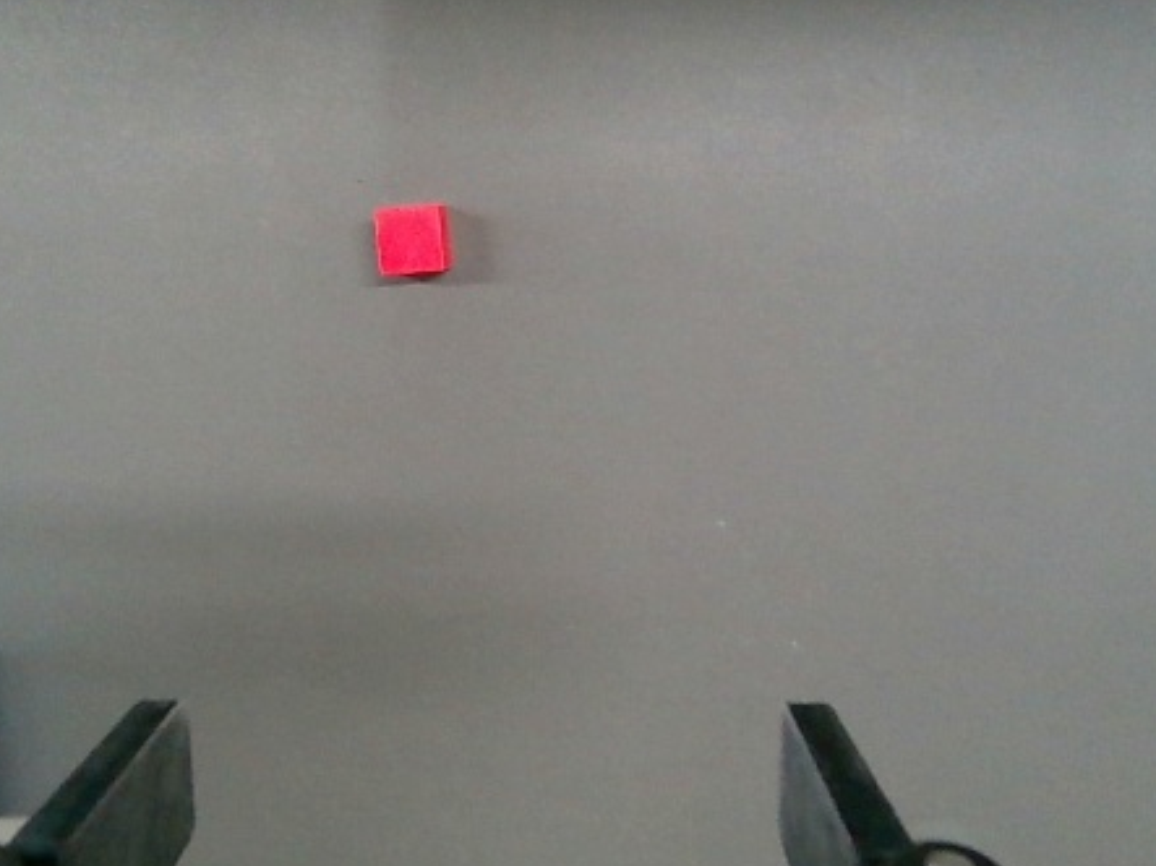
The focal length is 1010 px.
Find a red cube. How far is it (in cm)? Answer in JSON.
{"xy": [410, 241], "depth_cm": 57.0}
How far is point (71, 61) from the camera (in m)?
0.582
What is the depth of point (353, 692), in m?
0.625
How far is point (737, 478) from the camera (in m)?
0.603
